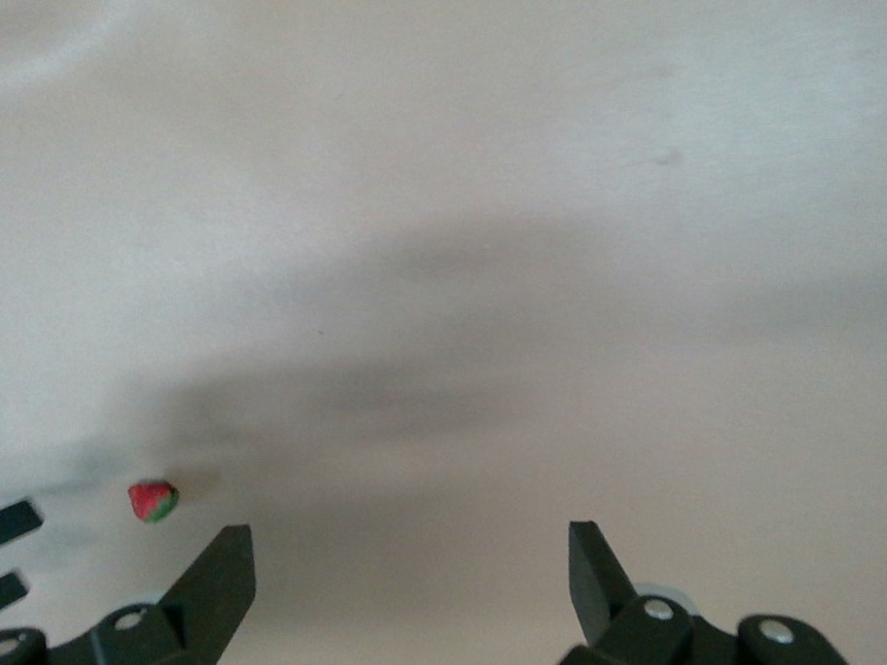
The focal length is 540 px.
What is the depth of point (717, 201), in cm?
30.6
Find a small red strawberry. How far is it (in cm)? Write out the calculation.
Pixel: (155, 498)
Opposite edges: (130, 502), (176, 502)
Span in pixels = 176 − 130 = 46 px
Real span ≈ 3.6 cm
Depth = focal length × real span / span in pixels = 540 × 3.6 / 46 = 42.3 cm
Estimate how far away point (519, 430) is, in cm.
36.7
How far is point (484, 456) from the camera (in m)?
0.38
